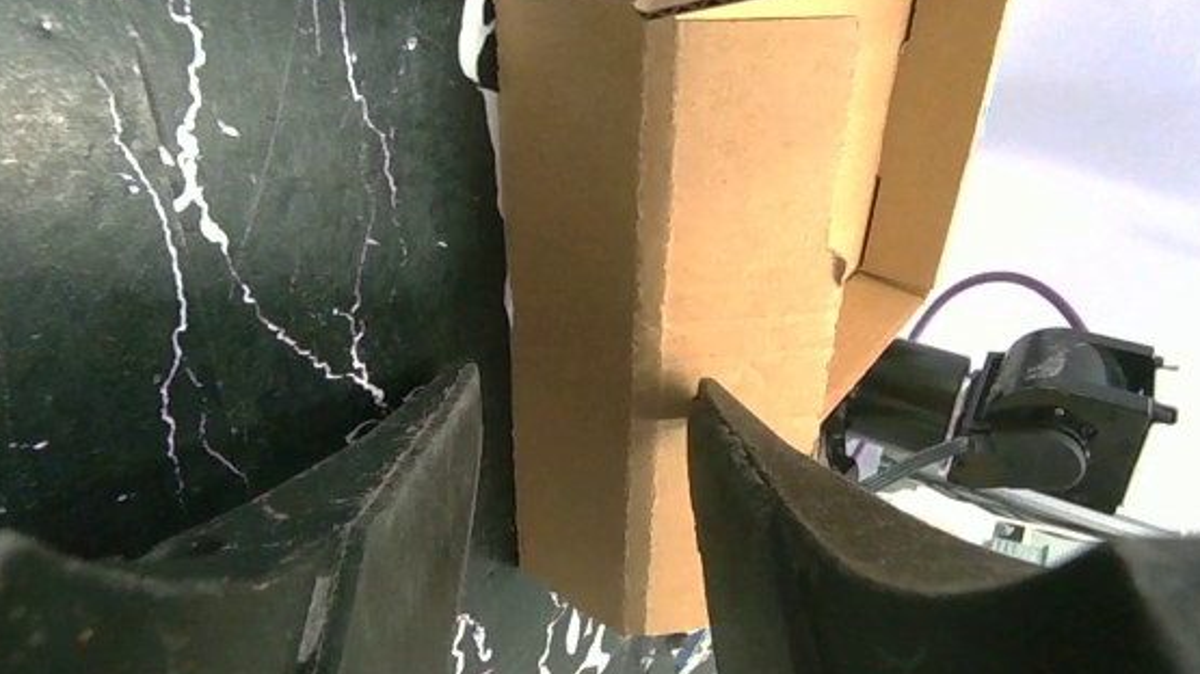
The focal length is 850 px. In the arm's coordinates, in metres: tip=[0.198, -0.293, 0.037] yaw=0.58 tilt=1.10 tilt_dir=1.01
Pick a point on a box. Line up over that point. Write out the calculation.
Box: pixel (742, 117)
Going straight down, the gripper lands at: (579, 393)
Gap right in the picture ~ 0.011 m
Gap up in the picture ~ 0.050 m
Picture right, in the arm's axes = (cos(yaw), sin(yaw)) = (cos(0.58), sin(0.58)) = (0.836, 0.548)
Picture up, in the arm's axes = (-sin(yaw), cos(yaw)) = (-0.548, 0.836)
Move = gap right * picture right + gap up * picture up = 0.011 * (0.836, 0.548) + 0.050 * (-0.548, 0.836) = (-0.018, 0.048) m
New position = tip + move = (0.198, -0.293) + (-0.018, 0.048) = (0.180, -0.245) m
Length of the move = sqrt((-0.018)**2 + 0.048**2) = 0.051 m
Lined up before moving (within 0.02 m)? 0.051 >= 0.02, so no
